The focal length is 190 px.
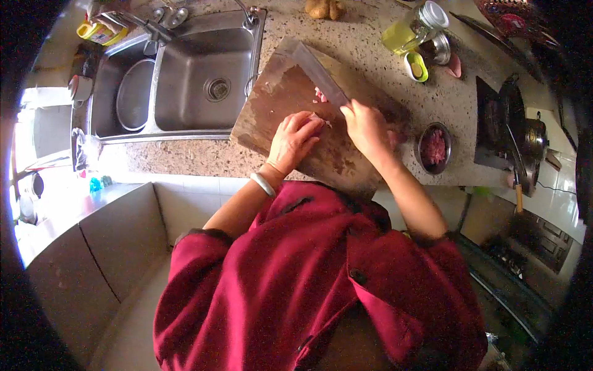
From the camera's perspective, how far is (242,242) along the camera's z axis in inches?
8.75

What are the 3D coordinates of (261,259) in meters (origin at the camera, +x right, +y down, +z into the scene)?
(-0.043, 0.091, 0.192)

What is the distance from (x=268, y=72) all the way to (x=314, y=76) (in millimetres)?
104

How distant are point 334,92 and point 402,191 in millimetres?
266

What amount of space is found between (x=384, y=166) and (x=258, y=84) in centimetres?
31.4

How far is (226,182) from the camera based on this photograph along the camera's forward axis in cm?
118.8

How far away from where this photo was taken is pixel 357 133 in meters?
0.302

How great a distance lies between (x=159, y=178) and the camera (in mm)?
1066

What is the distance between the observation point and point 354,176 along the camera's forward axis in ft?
1.505

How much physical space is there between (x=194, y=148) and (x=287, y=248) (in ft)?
1.257

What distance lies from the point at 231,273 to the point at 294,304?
7.8cm

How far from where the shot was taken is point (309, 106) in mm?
412

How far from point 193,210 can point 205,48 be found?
1.091 m

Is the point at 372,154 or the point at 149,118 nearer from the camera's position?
the point at 372,154

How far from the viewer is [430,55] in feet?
1.345

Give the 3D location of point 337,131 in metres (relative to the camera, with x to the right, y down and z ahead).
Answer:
(0.086, -0.105, 0.433)

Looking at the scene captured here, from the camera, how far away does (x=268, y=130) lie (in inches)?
16.33

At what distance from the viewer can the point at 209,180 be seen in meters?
1.161

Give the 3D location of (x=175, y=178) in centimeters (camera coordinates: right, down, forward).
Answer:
(-85.7, 1.7, 110.0)
